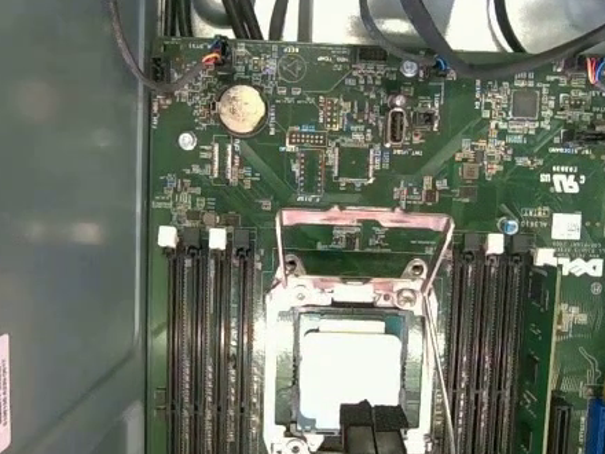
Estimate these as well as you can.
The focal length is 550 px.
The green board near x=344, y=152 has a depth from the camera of 0.239 m.
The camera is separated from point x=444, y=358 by 0.244 m.
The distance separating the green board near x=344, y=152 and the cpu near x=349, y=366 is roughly 0.094 m.
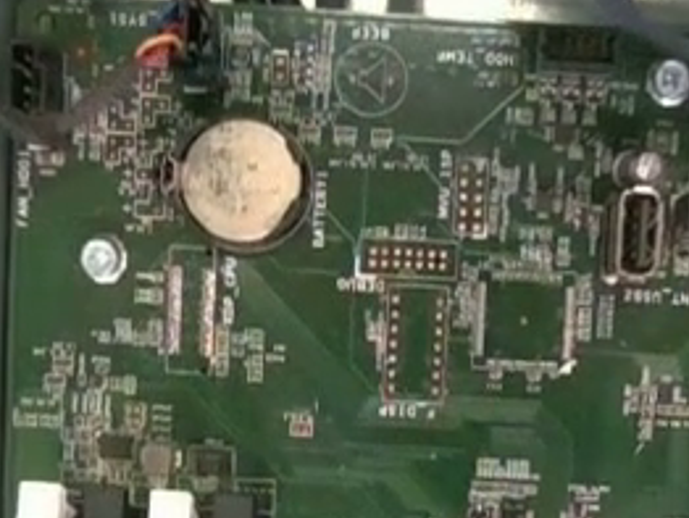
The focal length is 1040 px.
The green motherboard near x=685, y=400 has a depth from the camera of 0.176 m.
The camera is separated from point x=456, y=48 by 0.183 m.
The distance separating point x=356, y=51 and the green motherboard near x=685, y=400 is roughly 0.083 m.
